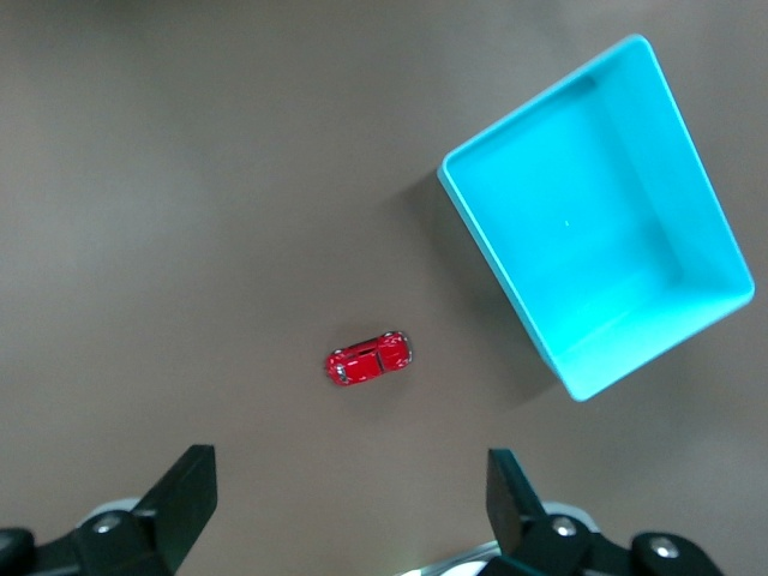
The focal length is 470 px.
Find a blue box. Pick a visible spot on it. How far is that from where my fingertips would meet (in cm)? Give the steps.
Where the fingertips would meet: at (356, 458), depth ≈ 16.4 cm
Blue box: at (585, 198), depth ≈ 53.2 cm
Ahead = object depth - fingertip depth = 53.2 - 16.4 = 36.8 cm
Right of the fingertips ≈ 23.8 cm
Down from the fingertips ≈ -16.5 cm
Total distance = sqrt(ahead^2 + right^2 + down^2) = sqrt(36.8^2 + 23.8^2 + (-16.5)^2) = 46.8 cm
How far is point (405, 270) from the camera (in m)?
0.506
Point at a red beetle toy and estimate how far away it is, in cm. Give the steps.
Location: (353, 365)
Edge pixels: (327, 373), (410, 345)
Apparent span = sqrt((410 - 327)^2 + (373 - 345)^2) = 88 px
Physical span ≈ 9.3 cm
Distance from the camera = focal length * physical span / apparent span = 470 * 9.3 / 88 = 49.7 cm
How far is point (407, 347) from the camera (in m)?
0.499
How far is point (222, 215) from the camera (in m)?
0.476
